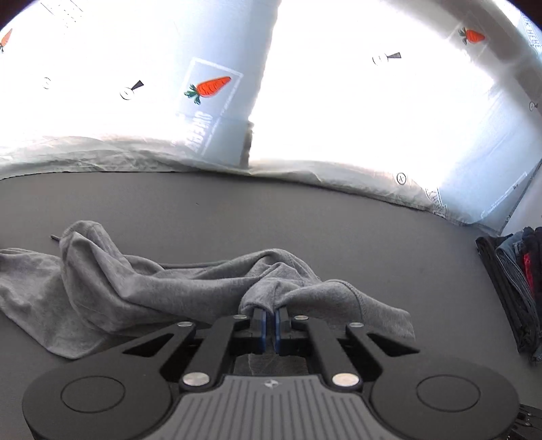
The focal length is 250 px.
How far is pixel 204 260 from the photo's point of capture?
1.069 feet

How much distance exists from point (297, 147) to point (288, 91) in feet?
0.38

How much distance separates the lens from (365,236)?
0.43 metres

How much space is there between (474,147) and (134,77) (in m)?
0.74

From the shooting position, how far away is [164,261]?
310mm

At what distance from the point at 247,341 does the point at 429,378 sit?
0.07 meters

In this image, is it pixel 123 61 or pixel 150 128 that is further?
pixel 150 128

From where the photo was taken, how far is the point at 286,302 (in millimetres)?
131

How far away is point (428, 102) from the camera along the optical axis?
0.36 meters

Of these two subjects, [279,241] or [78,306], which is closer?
[78,306]

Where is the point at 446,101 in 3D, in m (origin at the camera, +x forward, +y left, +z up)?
(0.352, -0.354, 0.289)

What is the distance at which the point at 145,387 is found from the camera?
0.05 m

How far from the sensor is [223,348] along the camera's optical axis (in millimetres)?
77

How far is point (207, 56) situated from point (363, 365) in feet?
1.36

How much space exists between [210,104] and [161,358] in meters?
0.41

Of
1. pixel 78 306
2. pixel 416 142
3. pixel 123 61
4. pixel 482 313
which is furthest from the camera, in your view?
pixel 416 142

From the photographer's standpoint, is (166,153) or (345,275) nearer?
(345,275)

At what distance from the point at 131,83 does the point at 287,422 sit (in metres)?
0.47

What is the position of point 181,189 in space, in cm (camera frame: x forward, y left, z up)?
(41.0, 15.3, 9.7)

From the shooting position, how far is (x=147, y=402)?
4.7 cm

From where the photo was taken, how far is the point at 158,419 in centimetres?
4.3

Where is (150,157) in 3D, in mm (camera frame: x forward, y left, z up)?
(424, 229, 167)

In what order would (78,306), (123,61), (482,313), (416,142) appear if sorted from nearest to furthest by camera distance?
(78,306) → (123,61) → (482,313) → (416,142)
